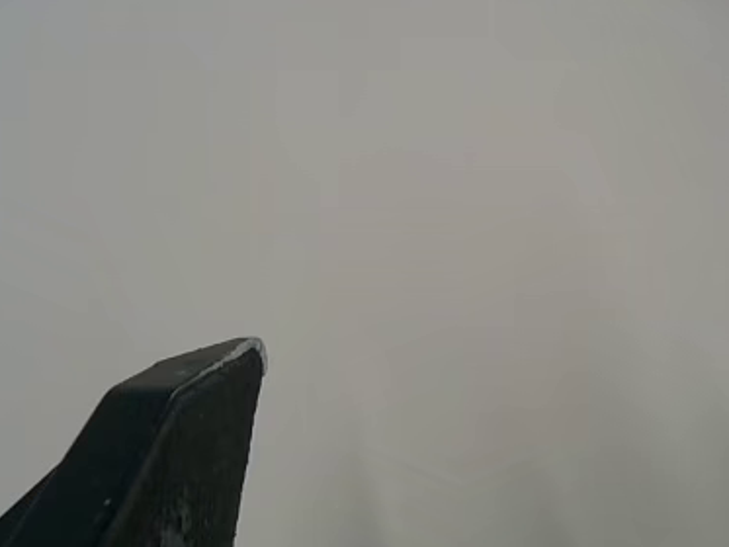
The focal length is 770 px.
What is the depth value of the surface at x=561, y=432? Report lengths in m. 0.156 m
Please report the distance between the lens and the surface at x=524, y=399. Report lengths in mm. 162 mm
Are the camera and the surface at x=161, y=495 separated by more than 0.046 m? yes
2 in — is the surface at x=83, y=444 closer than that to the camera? no
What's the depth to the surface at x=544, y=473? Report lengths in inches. 5.9 in
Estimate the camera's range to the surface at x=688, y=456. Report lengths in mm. 147 mm
